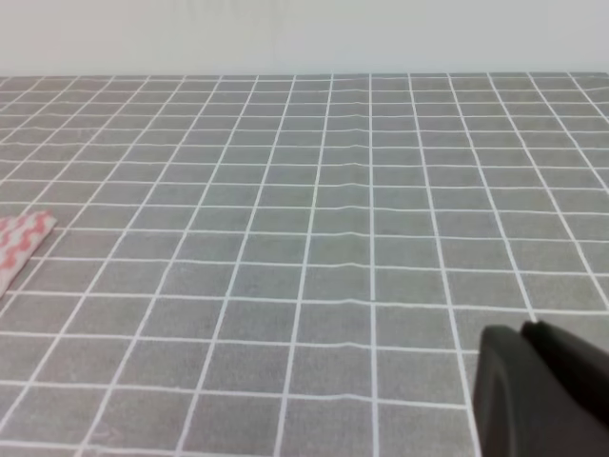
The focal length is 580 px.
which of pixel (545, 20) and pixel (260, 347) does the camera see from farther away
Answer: Pixel (545, 20) is further away.
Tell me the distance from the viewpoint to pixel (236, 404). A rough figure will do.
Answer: I'd estimate 300 millimeters.
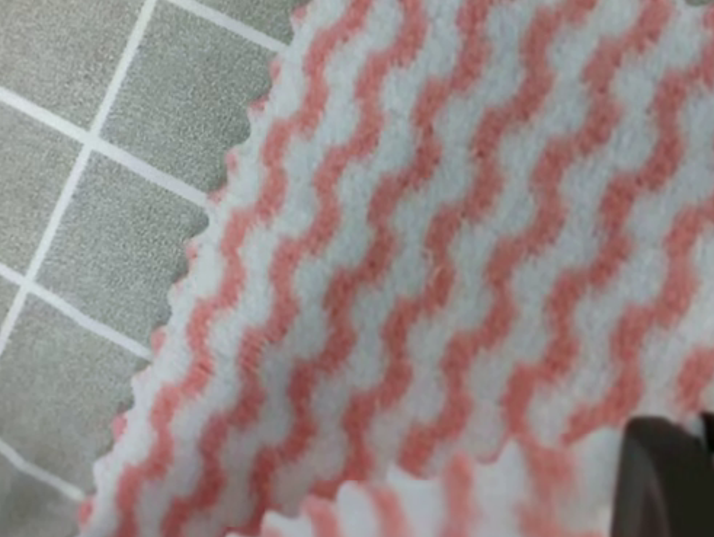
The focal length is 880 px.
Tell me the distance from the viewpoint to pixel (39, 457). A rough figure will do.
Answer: I'd estimate 218 millimeters.
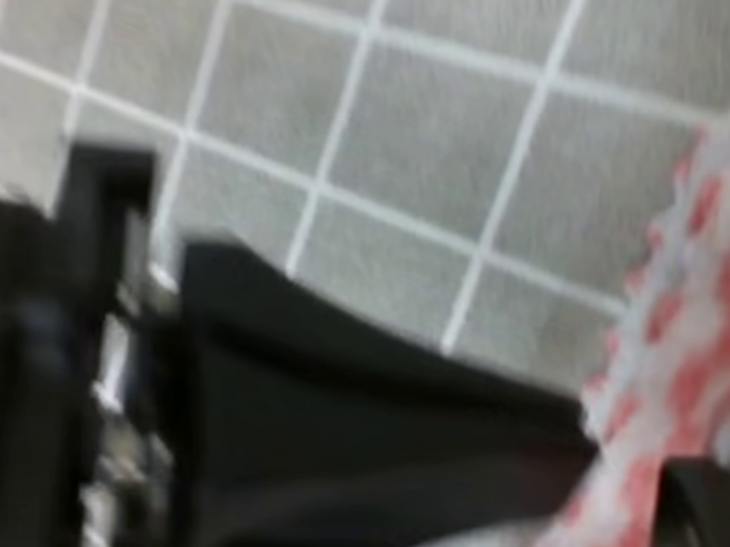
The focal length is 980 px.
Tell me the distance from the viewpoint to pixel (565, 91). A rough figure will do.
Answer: I'd estimate 207 millimeters.
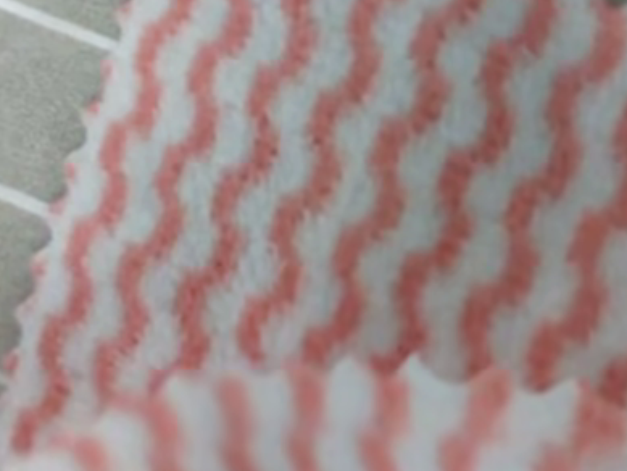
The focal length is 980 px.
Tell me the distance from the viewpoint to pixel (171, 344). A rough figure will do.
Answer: I'd estimate 210 millimeters.
